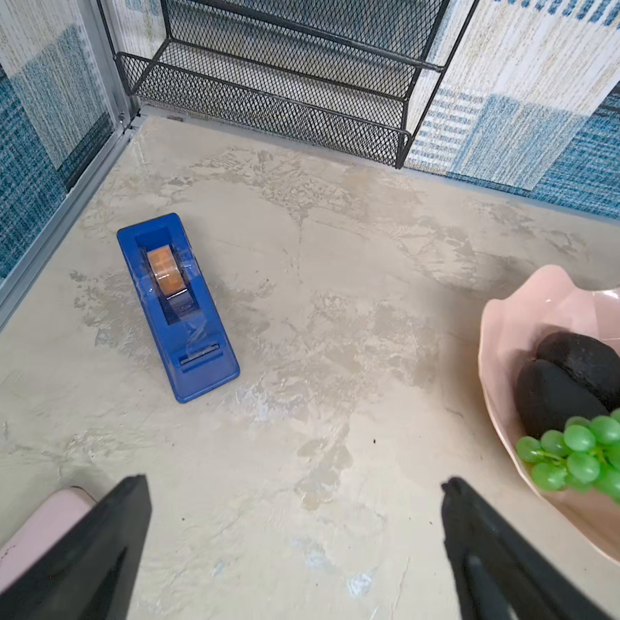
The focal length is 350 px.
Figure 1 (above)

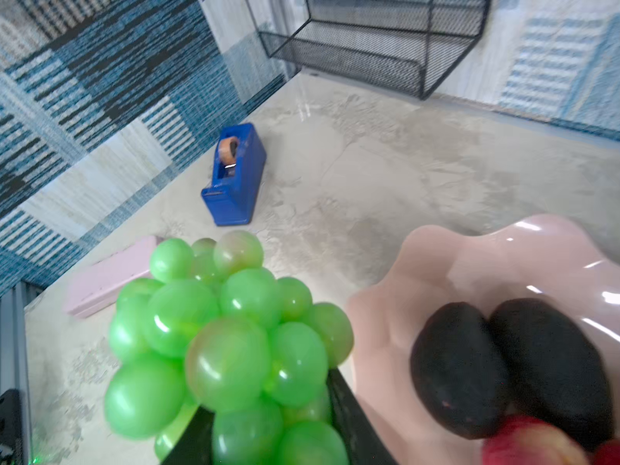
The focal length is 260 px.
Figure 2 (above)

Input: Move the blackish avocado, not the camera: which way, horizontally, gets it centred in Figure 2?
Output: left
